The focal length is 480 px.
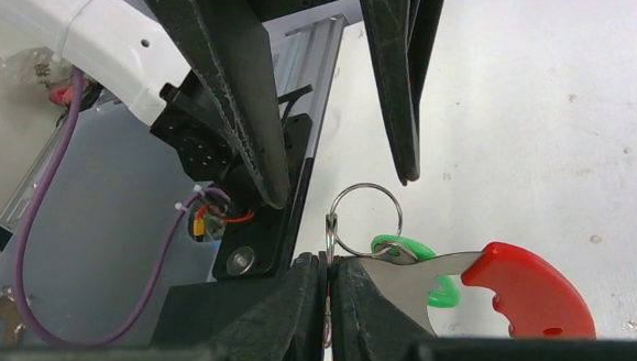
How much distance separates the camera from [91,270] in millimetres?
558

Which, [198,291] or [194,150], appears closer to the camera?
[194,150]

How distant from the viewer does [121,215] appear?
0.603m

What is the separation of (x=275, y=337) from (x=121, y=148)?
2.302 ft

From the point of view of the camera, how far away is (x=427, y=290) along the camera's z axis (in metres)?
0.153

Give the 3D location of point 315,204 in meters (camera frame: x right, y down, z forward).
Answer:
(-0.003, 0.023, 0.455)

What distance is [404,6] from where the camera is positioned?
0.416 ft

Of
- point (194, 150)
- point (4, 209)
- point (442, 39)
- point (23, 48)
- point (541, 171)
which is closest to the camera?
point (541, 171)

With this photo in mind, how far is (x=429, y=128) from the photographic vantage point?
0.445 metres

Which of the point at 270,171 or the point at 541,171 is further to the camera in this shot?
the point at 541,171

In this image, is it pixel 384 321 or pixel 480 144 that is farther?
pixel 480 144

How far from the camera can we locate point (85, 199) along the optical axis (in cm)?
67.6

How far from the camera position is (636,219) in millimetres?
300

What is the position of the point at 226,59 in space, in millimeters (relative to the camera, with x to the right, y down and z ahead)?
(-27, -35, 141)

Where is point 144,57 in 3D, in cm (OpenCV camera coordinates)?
(-13.0, -9.2, 36.9)

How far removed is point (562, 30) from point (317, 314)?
438 mm

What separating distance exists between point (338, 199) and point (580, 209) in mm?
199

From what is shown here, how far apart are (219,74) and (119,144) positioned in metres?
0.648

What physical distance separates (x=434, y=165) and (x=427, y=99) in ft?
0.293

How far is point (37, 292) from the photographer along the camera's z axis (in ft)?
1.918

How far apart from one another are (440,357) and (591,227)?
329mm

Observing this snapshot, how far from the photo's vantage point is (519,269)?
5.69 inches

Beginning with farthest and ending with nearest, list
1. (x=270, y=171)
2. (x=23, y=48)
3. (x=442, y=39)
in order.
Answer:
(x=23, y=48)
(x=442, y=39)
(x=270, y=171)
